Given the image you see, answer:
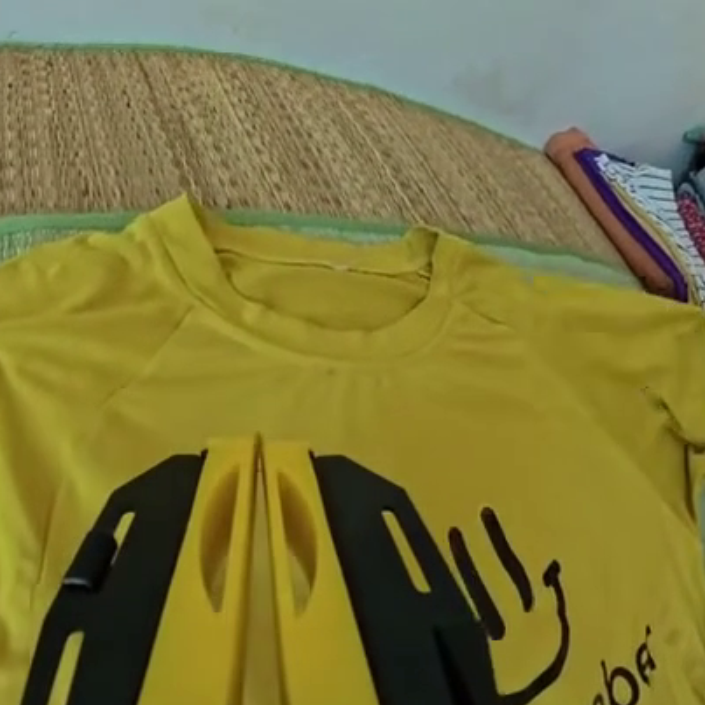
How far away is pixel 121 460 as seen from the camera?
11.11 inches

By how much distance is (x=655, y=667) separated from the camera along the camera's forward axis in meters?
0.439

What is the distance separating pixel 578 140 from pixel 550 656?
3.935ft

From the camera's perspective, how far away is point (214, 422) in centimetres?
33.0

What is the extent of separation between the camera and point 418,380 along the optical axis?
47.0 centimetres

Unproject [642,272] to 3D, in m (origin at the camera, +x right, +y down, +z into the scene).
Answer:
(0.670, -0.209, 1.063)

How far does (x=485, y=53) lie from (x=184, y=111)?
0.647 meters

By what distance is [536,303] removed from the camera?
69.0 cm

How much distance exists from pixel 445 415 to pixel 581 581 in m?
0.227

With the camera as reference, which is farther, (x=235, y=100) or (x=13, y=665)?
(x=235, y=100)

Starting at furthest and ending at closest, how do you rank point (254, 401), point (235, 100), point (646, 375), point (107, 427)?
1. point (646, 375)
2. point (235, 100)
3. point (254, 401)
4. point (107, 427)

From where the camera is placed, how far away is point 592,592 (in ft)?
1.474

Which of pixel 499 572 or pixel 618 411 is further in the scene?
pixel 618 411

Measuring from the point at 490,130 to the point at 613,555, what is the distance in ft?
3.034

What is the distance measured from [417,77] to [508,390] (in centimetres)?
66.2

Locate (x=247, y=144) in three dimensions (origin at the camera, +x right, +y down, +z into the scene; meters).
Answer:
(-0.115, -0.252, 0.566)

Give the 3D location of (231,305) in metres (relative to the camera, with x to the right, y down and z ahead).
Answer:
(-0.097, -0.040, 0.397)

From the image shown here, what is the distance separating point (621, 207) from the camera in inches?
42.63

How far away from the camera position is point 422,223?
661 mm

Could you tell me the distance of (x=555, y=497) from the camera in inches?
19.33

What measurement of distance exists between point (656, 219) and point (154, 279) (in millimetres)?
1144

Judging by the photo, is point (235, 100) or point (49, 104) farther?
point (235, 100)

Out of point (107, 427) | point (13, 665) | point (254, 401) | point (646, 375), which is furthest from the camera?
point (646, 375)
